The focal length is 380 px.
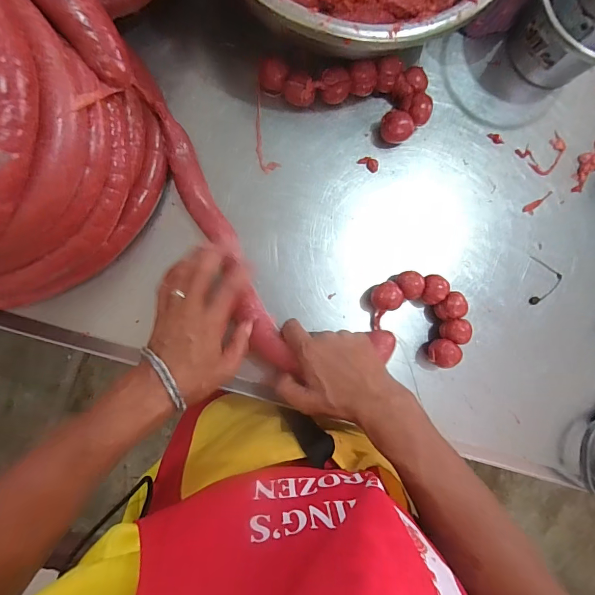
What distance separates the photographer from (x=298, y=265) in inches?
17.97

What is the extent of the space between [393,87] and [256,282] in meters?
0.28

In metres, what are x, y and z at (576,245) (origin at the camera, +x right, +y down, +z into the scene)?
(0.364, -0.068, 0.494)

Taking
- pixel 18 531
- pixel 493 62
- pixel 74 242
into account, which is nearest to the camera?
pixel 18 531

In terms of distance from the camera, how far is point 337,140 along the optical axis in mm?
461

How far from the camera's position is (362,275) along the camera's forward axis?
0.47m

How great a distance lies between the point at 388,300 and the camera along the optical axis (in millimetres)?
437

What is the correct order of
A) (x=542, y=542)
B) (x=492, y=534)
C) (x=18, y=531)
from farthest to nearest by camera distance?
1. (x=542, y=542)
2. (x=492, y=534)
3. (x=18, y=531)

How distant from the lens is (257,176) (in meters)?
0.45

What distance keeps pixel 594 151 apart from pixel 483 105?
15.8cm

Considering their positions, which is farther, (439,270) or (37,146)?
(439,270)

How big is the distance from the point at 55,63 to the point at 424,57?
412mm

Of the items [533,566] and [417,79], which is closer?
[533,566]

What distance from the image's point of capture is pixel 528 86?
0.50 meters

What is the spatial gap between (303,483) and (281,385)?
0.414ft

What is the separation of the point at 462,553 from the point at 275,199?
38.6 cm

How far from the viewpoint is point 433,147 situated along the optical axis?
0.48 meters

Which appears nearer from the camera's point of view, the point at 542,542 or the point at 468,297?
the point at 468,297

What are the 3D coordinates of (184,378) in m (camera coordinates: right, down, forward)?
(-0.100, 0.072, 0.338)

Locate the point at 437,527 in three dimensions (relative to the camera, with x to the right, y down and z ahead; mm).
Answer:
(114, 188, 310)

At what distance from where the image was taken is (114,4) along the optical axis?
38.5 cm

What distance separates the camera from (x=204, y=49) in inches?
19.23

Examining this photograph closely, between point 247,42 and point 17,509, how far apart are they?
569 millimetres
